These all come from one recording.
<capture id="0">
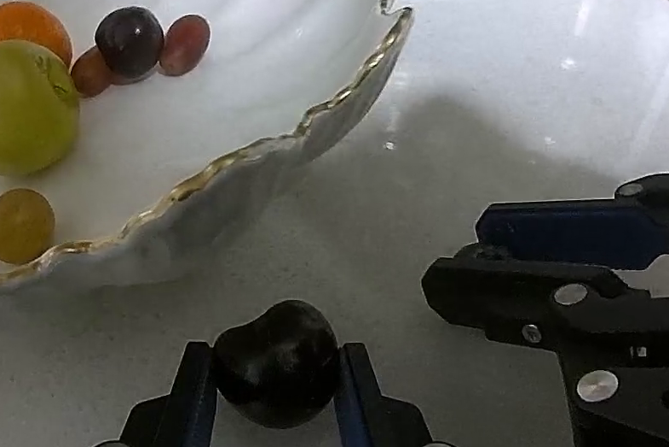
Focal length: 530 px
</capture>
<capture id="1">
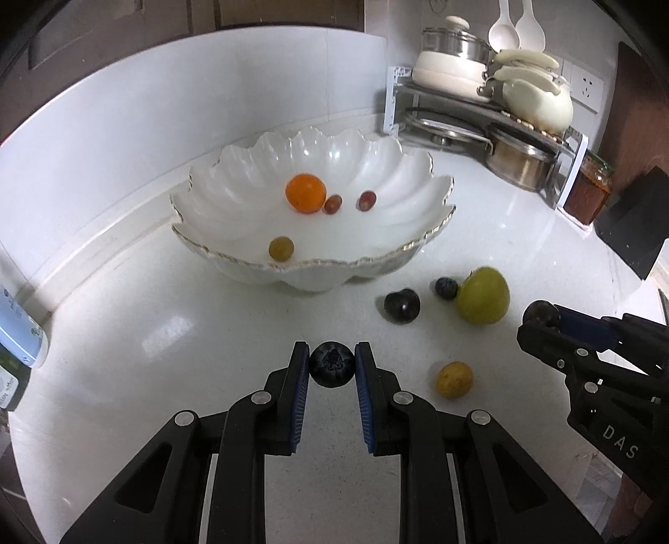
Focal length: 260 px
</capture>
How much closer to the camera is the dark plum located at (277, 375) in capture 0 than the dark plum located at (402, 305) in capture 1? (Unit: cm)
8.0 cm.
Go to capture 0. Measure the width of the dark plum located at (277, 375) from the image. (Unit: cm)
Approx. 2.8 cm.
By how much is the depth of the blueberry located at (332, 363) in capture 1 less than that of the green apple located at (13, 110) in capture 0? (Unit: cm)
4.4 cm.
